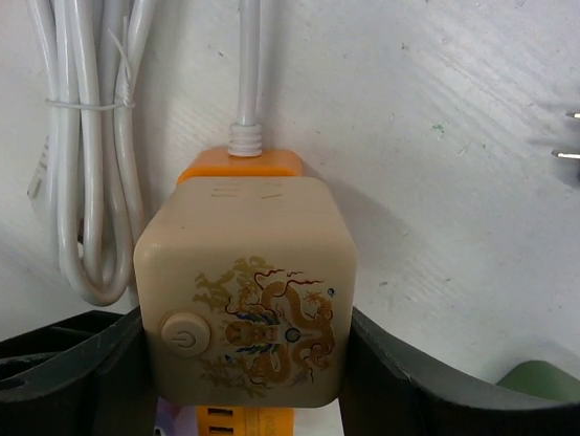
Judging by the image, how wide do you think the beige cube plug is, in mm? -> 55
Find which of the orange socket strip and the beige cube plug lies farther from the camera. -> orange socket strip
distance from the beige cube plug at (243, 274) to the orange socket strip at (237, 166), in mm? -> 65
